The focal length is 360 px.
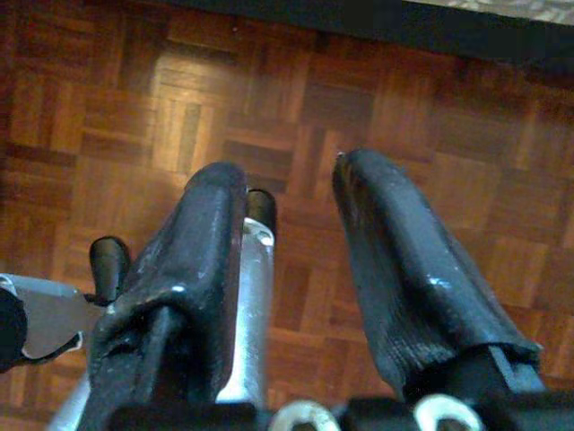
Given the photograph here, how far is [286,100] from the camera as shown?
0.636 metres

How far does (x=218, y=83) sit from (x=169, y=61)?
0.301 ft

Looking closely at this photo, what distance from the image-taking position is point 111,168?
0.649 m

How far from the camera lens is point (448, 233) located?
2.60 inches

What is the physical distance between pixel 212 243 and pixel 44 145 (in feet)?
2.396

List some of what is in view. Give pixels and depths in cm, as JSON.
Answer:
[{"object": "parquet floor", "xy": [108, 109], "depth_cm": 63.4}]

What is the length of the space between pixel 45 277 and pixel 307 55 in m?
0.633

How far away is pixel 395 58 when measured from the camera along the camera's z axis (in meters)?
0.623

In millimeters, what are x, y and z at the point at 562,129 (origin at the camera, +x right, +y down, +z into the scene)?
(505, -158, 647)

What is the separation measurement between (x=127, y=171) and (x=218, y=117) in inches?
7.58

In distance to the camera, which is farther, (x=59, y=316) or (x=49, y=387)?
(x=49, y=387)

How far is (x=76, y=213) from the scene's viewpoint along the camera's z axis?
663mm

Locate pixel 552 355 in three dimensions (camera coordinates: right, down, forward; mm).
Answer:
(539, 280, 724)

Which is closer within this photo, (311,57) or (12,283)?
(12,283)

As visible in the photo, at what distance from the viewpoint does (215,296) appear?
0.198 feet

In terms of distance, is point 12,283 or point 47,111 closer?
point 12,283

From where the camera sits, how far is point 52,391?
71.7 cm

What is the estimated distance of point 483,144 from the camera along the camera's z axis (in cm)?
65.3
